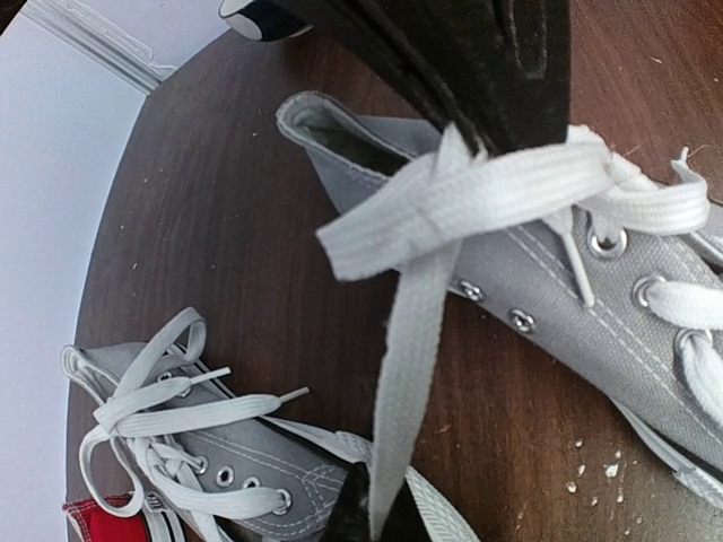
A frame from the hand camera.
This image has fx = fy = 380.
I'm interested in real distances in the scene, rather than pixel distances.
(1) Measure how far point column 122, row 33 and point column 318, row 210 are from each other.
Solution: 22.3 inches
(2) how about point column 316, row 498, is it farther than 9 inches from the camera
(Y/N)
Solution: N
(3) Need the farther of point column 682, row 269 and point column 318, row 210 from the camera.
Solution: Point column 318, row 210
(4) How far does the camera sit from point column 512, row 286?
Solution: 3.6 inches
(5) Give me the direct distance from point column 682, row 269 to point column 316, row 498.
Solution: 4.9 inches
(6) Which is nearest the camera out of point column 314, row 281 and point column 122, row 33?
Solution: Point column 314, row 281
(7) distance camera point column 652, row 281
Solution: 2.8 inches
